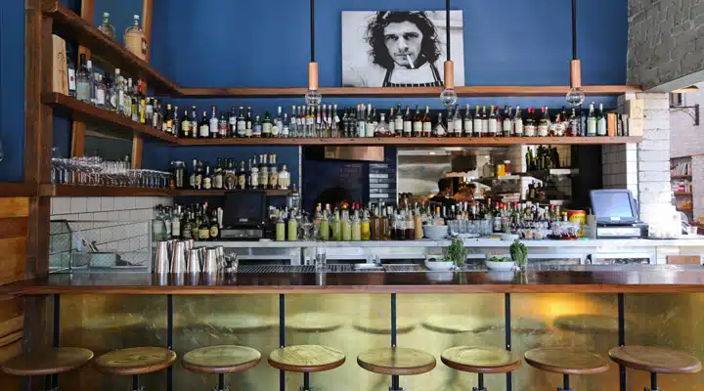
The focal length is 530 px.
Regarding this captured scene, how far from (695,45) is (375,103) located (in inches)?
117

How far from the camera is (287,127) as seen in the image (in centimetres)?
554

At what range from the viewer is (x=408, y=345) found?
3.17 m

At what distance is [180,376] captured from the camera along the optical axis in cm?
319

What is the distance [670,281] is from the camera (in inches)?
113

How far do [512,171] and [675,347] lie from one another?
137 inches

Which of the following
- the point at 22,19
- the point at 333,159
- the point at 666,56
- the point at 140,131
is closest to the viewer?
the point at 22,19

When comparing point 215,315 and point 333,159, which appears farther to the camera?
point 333,159

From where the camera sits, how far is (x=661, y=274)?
10.4ft

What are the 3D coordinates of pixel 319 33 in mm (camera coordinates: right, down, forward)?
(-359, -1774, 5816)

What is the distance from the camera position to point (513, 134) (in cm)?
550

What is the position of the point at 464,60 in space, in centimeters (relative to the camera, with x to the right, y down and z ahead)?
(123, -148, 580)

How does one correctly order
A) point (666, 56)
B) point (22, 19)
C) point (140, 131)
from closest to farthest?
point (22, 19) < point (140, 131) < point (666, 56)

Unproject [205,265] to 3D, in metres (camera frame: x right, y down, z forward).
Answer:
(-0.91, 0.44, 3.31)

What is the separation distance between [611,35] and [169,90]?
4759 mm

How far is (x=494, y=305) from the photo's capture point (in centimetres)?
316

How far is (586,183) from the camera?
6023 millimetres

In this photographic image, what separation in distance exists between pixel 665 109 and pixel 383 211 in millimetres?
3115

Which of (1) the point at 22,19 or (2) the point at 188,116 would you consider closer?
(1) the point at 22,19

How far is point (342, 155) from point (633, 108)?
308 centimetres

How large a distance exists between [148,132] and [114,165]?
0.52 meters

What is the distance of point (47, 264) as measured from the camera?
316cm

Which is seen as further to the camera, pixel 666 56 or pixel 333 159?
pixel 333 159
